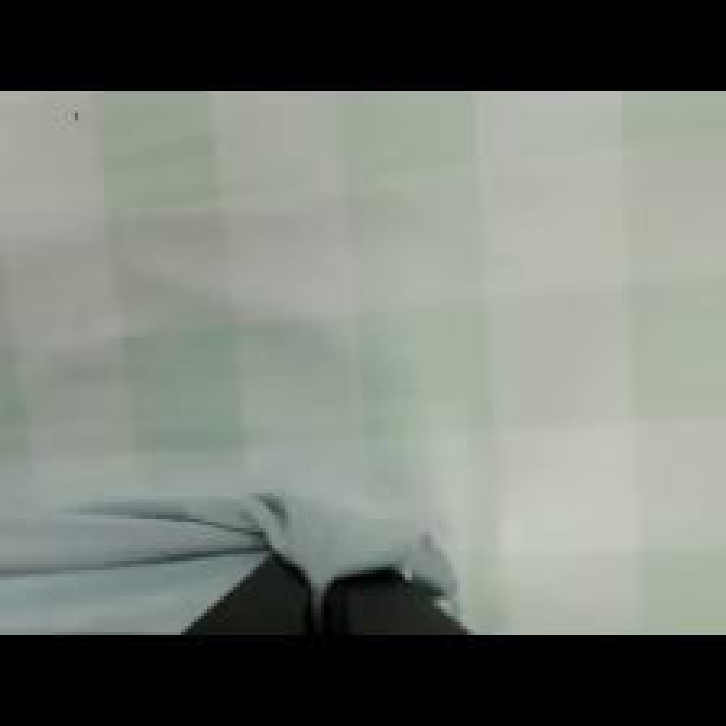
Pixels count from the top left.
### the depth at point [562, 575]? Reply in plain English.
About 23.6 cm from the camera.

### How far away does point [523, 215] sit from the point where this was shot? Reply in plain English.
I'd estimate 22.0 cm.

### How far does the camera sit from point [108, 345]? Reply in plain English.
Point [108, 345] sits about 25.4 cm away.

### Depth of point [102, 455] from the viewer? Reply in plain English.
Point [102, 455] sits about 26.3 cm away.

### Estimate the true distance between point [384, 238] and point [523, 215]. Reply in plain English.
Roughly 4.1 cm in a straight line.

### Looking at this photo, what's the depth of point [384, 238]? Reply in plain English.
22.7 cm from the camera.

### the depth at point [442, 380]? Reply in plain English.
About 23.4 cm from the camera.

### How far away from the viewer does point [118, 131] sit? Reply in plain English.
Its depth is about 23.5 cm.

